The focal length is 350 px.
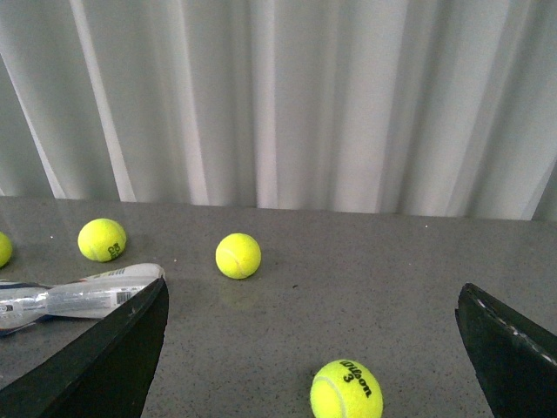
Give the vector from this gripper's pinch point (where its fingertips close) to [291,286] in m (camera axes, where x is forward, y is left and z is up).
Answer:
(0.416, -0.012, -0.086)

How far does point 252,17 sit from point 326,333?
0.492 m

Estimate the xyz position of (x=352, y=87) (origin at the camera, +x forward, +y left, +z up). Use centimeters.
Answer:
(60.3, -12.9, 21.9)

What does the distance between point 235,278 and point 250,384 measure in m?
0.171

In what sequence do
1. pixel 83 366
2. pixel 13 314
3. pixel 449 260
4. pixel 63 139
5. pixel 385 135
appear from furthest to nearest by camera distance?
pixel 63 139
pixel 385 135
pixel 449 260
pixel 13 314
pixel 83 366

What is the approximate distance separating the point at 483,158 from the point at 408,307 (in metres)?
0.371

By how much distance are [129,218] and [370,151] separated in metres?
0.486

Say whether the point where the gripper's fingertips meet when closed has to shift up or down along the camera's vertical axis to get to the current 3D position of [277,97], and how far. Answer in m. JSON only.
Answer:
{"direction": "up", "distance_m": 0.224}

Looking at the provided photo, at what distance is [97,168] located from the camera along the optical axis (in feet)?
2.411

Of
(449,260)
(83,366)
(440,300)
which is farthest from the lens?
(449,260)

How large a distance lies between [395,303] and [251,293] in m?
0.205

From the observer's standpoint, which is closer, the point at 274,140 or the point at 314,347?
the point at 314,347

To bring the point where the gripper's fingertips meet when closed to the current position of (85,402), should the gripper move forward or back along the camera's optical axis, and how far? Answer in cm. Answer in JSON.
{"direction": "back", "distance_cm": 3.4}

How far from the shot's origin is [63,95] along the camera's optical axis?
2.114 feet

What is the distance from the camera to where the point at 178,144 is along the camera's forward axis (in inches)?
27.03

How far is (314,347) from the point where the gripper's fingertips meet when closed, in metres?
0.352

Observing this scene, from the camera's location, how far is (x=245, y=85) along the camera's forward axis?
62.0 cm

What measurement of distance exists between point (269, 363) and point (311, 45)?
487 millimetres

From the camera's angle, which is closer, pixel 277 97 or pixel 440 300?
pixel 440 300

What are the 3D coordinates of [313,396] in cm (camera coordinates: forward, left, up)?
(33.3, -3.4, -17.8)

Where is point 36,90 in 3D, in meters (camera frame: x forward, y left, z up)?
(0.622, 0.439, 0.223)

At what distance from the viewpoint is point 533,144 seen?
0.629 metres

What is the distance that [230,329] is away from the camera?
0.443 metres

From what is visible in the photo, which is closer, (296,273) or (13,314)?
(13,314)

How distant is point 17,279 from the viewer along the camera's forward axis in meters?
0.524

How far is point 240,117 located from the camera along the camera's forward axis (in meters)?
0.656

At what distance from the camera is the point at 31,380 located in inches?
2.49
